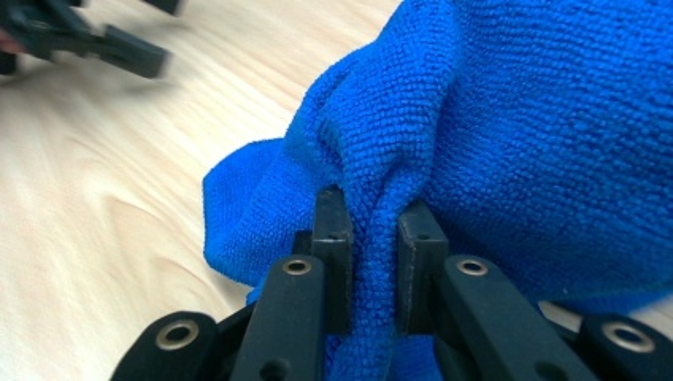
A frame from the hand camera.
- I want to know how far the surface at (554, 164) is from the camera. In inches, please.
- approximately 2.9 in
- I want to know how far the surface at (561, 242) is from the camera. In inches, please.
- approximately 3.2 in
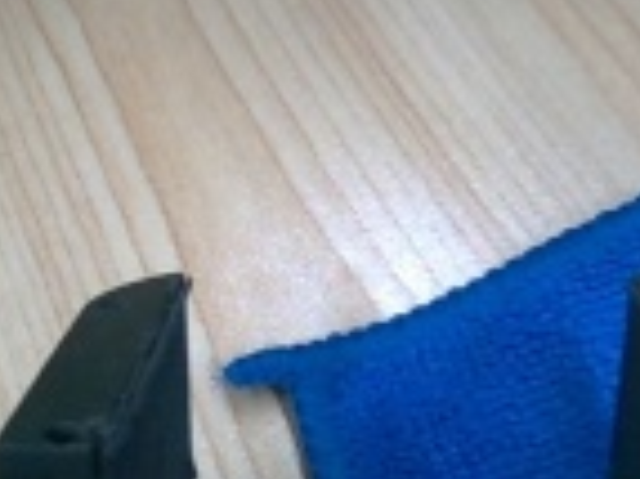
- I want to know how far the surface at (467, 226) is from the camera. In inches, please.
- approximately 5.4 in
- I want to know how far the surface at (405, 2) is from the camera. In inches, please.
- approximately 6.2 in
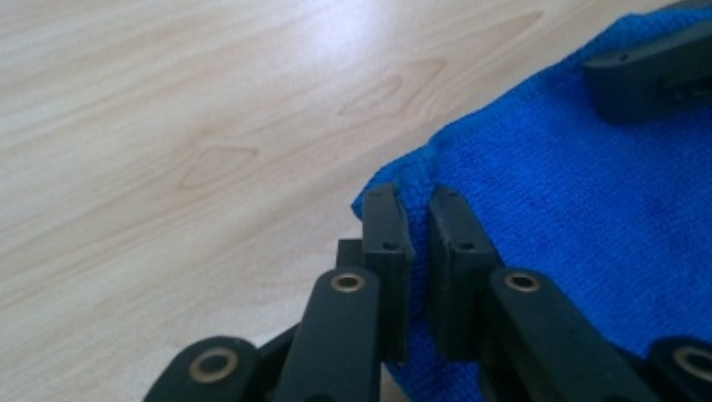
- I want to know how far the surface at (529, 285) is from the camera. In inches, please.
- approximately 2.7 in
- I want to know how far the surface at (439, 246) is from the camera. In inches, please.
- approximately 3.2 in
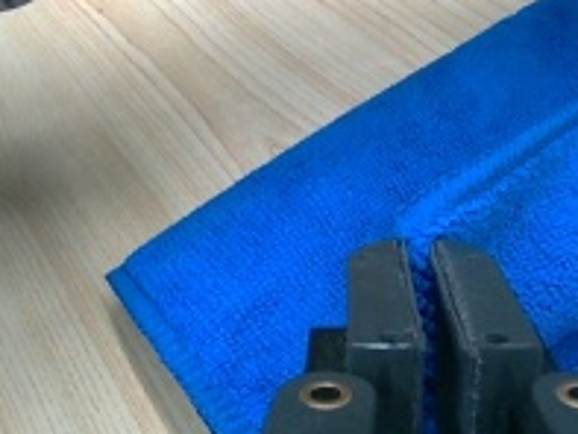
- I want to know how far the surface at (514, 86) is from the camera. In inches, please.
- approximately 7.8 in
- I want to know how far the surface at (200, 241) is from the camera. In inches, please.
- approximately 7.0 in
